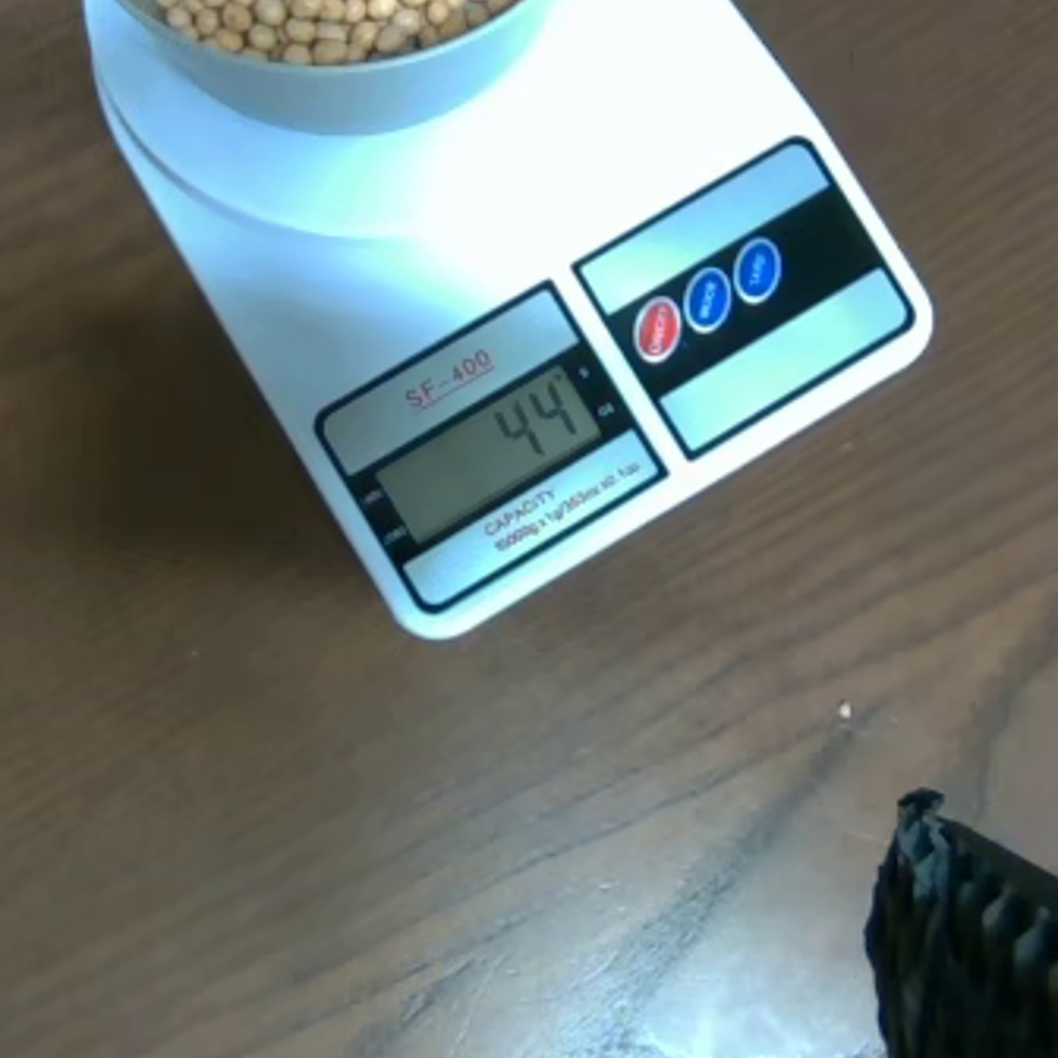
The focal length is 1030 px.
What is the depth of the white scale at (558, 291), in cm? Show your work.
Physical size ≈ 15.0 cm
Opposite edges: (231, 333), (749, 28)
Size in the image = sqrt((749 - 231)^2 + (333 - 28)^2) = 601 px
Distance = focal length * physical size / size in the image = 1030 * 15.0 / 601 = 25.7 cm
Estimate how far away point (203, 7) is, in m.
0.229
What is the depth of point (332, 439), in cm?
24.2
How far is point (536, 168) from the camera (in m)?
0.246
